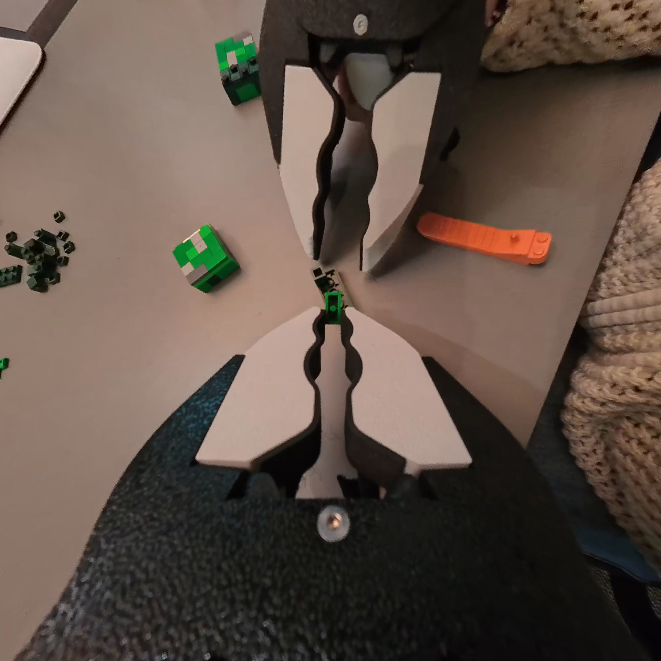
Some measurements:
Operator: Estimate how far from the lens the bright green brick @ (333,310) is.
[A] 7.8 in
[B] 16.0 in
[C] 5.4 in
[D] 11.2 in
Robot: C
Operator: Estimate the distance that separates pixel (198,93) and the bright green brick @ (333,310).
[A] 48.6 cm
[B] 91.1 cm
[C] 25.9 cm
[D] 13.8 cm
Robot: C
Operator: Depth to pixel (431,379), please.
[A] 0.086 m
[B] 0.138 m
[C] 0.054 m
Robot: A
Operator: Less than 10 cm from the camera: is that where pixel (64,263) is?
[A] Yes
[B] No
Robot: B
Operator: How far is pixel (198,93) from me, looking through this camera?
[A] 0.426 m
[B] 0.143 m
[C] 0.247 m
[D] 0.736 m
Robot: C
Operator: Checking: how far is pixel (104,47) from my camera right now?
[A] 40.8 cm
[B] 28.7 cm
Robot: B
